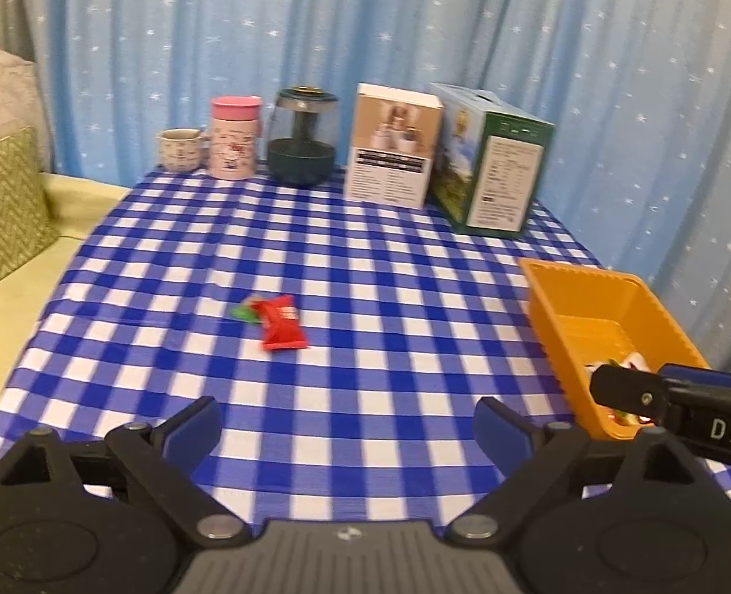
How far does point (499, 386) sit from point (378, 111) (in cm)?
44.7

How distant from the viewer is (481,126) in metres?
0.572

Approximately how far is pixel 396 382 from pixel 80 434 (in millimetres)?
284

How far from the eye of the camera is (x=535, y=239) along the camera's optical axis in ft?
2.324

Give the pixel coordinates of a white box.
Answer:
[393, 146]

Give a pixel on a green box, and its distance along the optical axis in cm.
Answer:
(495, 161), 60.4 cm

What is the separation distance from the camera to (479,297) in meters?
0.538

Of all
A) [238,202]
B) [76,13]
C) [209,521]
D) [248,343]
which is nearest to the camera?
[209,521]

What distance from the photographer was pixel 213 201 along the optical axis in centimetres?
63.1

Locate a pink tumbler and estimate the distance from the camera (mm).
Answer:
(236,137), 677 mm

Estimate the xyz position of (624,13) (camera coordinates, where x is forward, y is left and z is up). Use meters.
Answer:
(0.668, -0.568, 0.610)

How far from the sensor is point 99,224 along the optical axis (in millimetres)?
522

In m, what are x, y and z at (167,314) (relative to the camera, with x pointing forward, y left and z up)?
(0.416, 0.203, -0.018)

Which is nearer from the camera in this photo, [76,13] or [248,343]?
[248,343]

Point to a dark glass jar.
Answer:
(302, 140)

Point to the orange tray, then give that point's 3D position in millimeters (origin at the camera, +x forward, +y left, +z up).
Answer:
(565,301), at (525, -260, -6)

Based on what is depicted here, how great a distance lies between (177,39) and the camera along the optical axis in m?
0.860

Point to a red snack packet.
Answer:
[280,324]

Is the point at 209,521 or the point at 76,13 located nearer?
the point at 209,521

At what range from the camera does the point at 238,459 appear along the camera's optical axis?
1.002ft

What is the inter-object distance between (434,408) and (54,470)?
346mm

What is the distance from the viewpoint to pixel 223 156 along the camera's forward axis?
68.9cm

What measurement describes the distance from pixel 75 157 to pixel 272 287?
108.3cm
